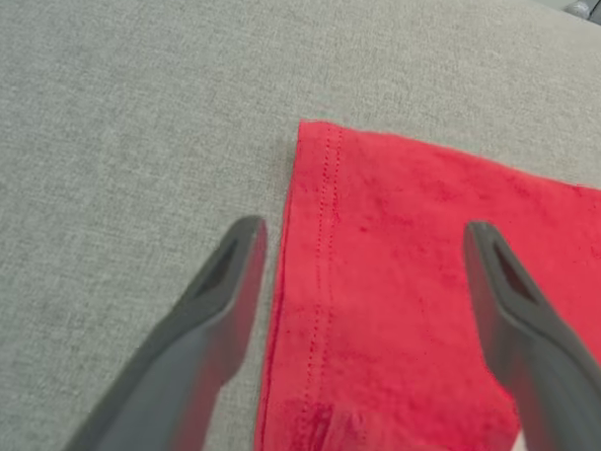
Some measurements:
Give me the range from the camera to the surface at <136, 405>.
6.7 cm
What distance separates the surface at <136, 405> from the surface at <347, 357>?
10.8 cm
What's the straight distance from the surface at <227, 437> over to the surface at <598, 122>?
26.1 cm
Checking: how far is the surface at <347, 357> from my camera right now?
16.6 cm
From this vantage point, how far off is the surface at <82, 370>?
15.9 cm
Between the surface at <26, 221> and the surface at <227, 437>, what's closest to the camera?
The surface at <227, 437>
How far away from the viewer does the surface at <598, 122> sit?
27.1 cm
